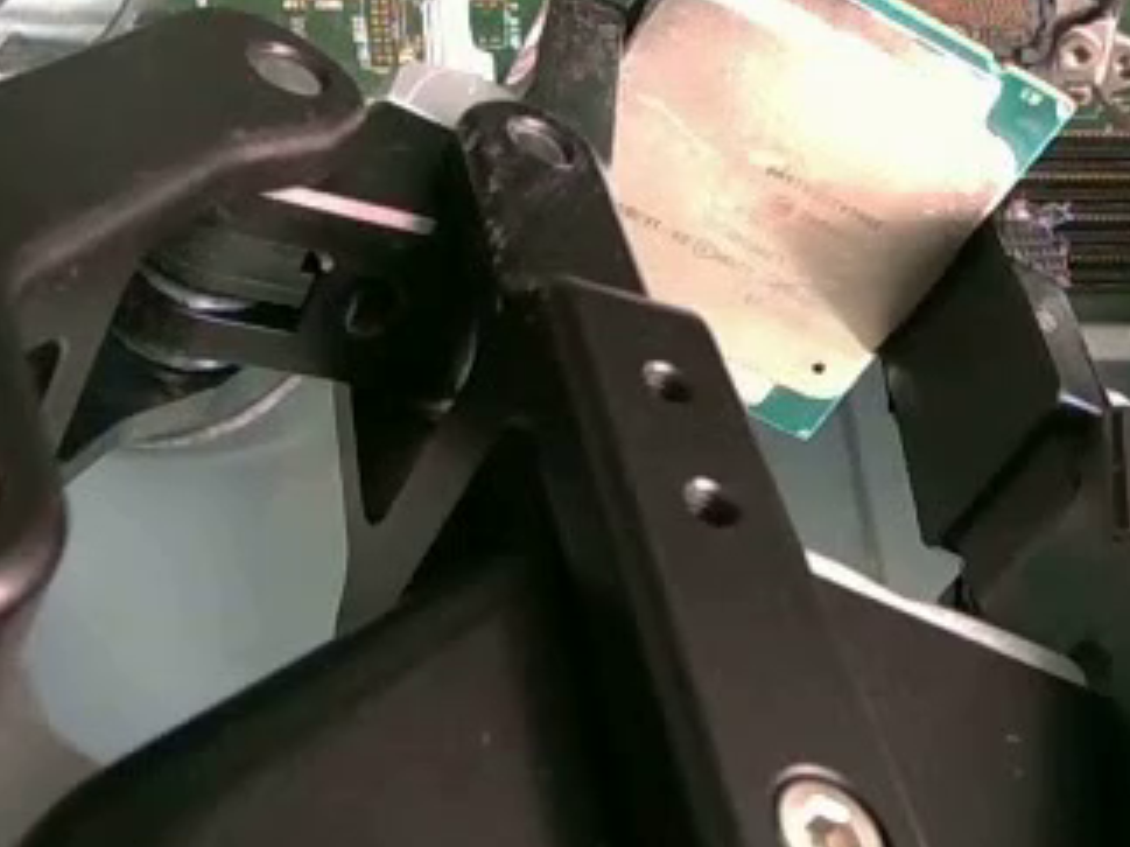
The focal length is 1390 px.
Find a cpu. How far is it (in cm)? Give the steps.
Location: (799, 162)
Endpoints: (626, 21), (935, 274)
Span in the image = sqrt((935 - 626)^2 + (274 - 21)^2) = 399 px
Physical span: about 4.3 cm
Distance = focal length * physical span / span in the image = 1390 * 4.3 / 399 = 15.0 cm
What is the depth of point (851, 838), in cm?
6.4
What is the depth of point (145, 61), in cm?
10.1
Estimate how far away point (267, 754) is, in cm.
6.2
